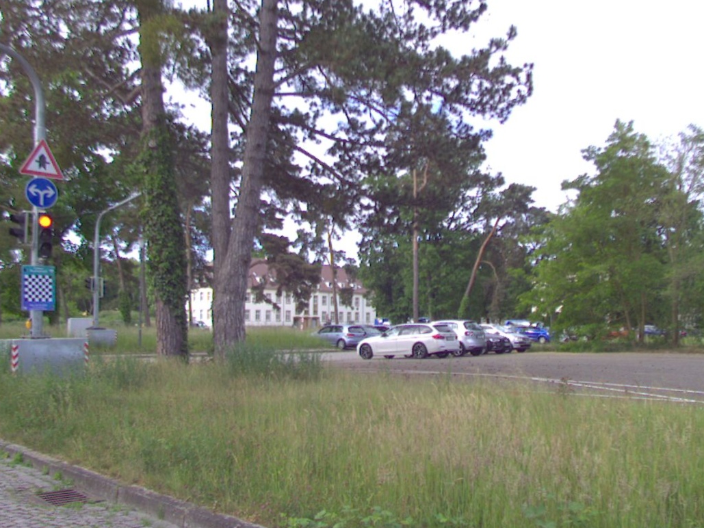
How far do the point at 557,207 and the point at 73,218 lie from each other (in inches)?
1064

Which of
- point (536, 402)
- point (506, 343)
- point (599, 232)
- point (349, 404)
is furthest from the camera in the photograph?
point (506, 343)

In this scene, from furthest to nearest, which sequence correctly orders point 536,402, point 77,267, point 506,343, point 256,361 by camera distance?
point 77,267 > point 506,343 > point 256,361 > point 536,402

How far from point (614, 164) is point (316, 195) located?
630 inches

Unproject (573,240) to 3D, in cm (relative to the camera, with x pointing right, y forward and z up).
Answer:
(1037, 3180, 105)

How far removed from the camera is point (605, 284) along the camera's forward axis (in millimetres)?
30335

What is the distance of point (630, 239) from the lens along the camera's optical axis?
30948mm

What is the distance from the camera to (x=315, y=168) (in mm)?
20707

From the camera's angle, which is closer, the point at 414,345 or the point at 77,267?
the point at 414,345

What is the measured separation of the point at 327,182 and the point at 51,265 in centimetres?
2149

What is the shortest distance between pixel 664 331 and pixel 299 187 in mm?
18700

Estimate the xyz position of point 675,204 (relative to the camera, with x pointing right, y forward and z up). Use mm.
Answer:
(14510, 30531, 2577)

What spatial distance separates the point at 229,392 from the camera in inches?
407

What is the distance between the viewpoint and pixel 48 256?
40.9 m

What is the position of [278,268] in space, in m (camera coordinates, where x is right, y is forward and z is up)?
(-4.89, 45.47, -0.32)

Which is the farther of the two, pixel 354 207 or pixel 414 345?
pixel 414 345

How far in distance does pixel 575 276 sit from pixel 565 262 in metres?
2.55

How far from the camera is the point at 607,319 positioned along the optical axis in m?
32.7

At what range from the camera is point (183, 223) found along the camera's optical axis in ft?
53.6

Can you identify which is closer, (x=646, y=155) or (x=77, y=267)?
(x=646, y=155)

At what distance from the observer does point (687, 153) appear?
92.8ft

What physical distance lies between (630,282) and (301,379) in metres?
23.5

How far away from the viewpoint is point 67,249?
46452 mm
